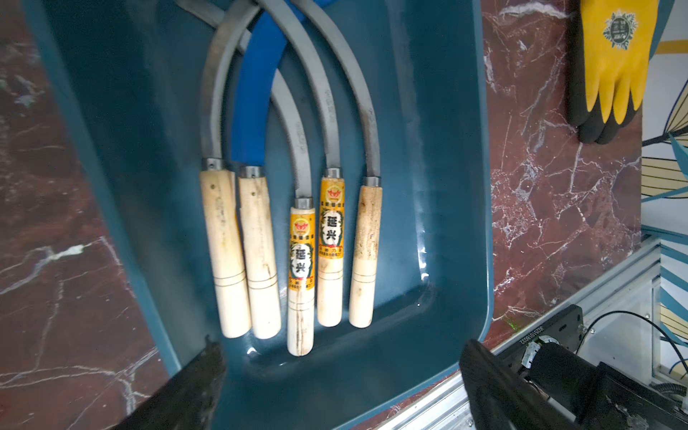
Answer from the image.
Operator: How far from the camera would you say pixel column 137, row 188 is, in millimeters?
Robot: Pixel column 137, row 188 sits about 141 millimetres away.
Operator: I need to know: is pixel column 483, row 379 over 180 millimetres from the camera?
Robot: Nope
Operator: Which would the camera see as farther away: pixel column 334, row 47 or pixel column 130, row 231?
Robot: Pixel column 334, row 47 sits farther back.
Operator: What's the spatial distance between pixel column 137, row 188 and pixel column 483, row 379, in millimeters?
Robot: Estimated: 190 millimetres.
